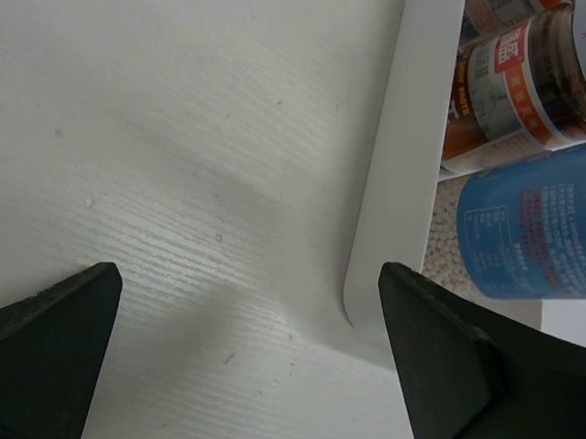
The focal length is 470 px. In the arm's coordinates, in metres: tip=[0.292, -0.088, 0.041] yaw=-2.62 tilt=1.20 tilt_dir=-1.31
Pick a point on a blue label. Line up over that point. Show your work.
Blue label: at (523, 215)
Spot straight below the gripper: (206, 281)
Offset right in the image ~ 0.093 m
Offset up in the image ~ 0.023 m
Image right, in the arm's axes = (cos(yaw), sin(yaw)) = (cos(-2.62), sin(-2.62)) = (-0.867, -0.498)
Image up, in the arm's axes = (-sin(yaw), cos(yaw)) = (0.498, -0.867)
Move = offset right * image right + offset up * image up = 0.093 * (-0.867, -0.498) + 0.023 * (0.498, -0.867) = (-0.069, -0.066) m
Target = tip + move = (0.292, -0.088) + (-0.069, -0.066) = (0.223, -0.154) m
Distance to move = sqrt((-0.069)**2 + (-0.066)**2) = 0.095 m
Lined up already (within 0.02 m)? 0.095 >= 0.02, so no
